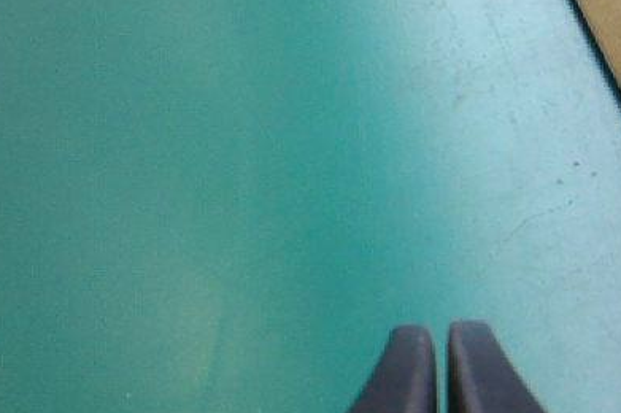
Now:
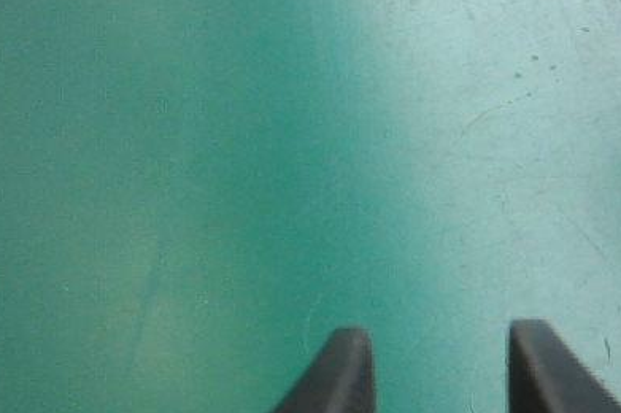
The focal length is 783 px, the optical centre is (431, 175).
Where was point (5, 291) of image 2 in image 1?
[72, 395]
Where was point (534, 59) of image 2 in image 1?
[575, 165]
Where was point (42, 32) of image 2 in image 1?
[106, 131]
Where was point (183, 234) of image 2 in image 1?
[238, 340]
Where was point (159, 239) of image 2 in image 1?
[215, 345]
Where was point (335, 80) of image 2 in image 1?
[382, 183]
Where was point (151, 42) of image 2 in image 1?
[208, 142]
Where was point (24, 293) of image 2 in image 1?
[89, 397]
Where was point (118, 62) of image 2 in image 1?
[177, 163]
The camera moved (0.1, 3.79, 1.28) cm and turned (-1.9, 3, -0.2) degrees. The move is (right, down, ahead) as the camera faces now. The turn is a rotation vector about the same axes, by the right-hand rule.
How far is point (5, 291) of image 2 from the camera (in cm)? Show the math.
Same point in image 1: (72, 395)
Lens distortion: small
Corrected for the turn = (72, 395) rotated by (1.9, -3, 0.2) degrees = (24, 371)
Shift in y = 371 - 291 = 80 px
Pixels from centre = 371 - 175 = 196 px
Depth = (focal length × move down - pixels from centre × move ahead) / shift = (783 × 3.79 - 196 × 1.28) / 80 = (2967.57 - 250.88) / 80 = 2716.69 / 80 = 34.0 cm
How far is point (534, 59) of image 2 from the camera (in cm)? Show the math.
Same point in image 1: (575, 165)
Lens distortion: small
Corrected for the turn = (575, 165) rotated by (1.9, -3, 0.2) degrees = (533, 140)
Shift in y = 140 - 59 = 81 px
Pixels from centre = 140 - 175 = -35 px
Depth = (focal length × move down - pixels from centre × move ahead) / shift = (783 × 3.79 - (-35) × 1.28) / 81 = (2967.57 - (-44.8)) / 81 = 3012.37 / 81 = 37.2 cm
